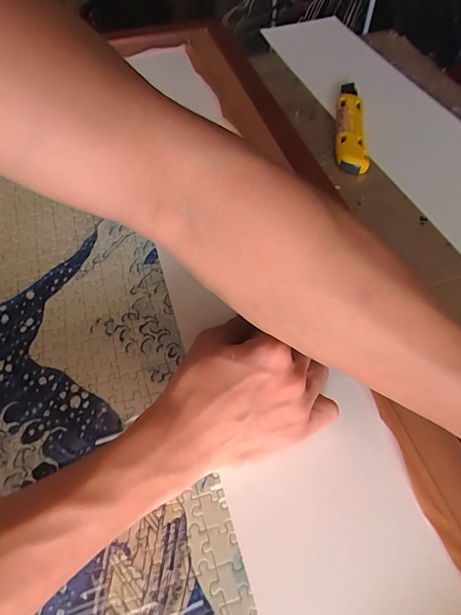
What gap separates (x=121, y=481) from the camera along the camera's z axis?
19.3cm

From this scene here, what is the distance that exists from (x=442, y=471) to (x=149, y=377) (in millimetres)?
206

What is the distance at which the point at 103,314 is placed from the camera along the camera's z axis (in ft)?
1.015

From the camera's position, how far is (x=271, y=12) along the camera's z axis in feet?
4.211

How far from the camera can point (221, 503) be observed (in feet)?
0.774

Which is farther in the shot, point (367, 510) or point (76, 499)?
point (367, 510)

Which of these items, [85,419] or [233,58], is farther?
[233,58]

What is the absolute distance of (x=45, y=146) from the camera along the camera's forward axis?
13.4 cm

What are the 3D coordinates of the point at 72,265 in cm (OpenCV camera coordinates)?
(-14.3, -3.8, 33.6)

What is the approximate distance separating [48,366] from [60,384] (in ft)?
0.064

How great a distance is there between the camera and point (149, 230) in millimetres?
171

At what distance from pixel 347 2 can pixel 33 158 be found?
1.381 metres

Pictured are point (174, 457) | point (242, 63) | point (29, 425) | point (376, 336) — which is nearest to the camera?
point (376, 336)

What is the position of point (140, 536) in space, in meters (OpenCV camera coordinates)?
(-0.055, 0.140, 0.228)

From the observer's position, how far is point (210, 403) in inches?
8.37

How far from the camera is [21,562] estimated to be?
0.172m

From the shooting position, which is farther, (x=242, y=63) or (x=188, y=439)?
(x=242, y=63)

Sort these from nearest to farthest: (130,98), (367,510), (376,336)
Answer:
(130,98), (376,336), (367,510)

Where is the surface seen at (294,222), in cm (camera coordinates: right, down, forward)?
(2.7, -3.5, 15.5)

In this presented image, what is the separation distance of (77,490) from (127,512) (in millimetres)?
29

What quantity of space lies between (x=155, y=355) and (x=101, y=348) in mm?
44

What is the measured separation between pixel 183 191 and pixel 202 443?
138mm

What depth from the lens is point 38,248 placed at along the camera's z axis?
34.7cm
